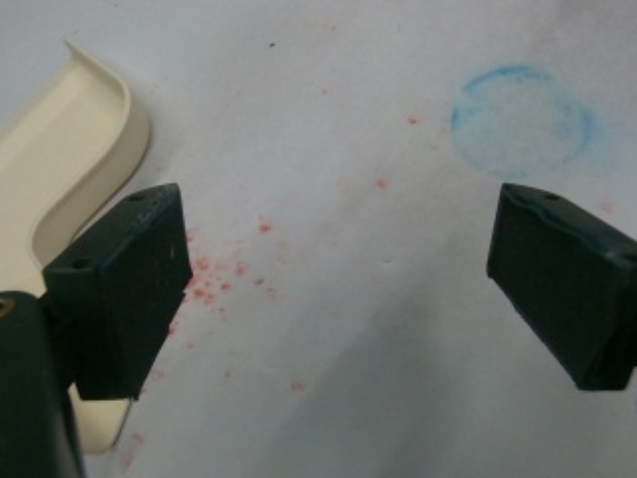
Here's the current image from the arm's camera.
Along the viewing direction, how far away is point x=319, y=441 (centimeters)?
12.7 centimeters
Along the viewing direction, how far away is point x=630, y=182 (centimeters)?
13.4 centimeters
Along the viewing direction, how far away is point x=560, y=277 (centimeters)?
8.3 centimeters
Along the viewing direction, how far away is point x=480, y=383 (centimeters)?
12.2 centimeters
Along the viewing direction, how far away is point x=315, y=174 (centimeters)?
16.7 centimeters
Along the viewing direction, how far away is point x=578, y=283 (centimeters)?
7.8 centimeters
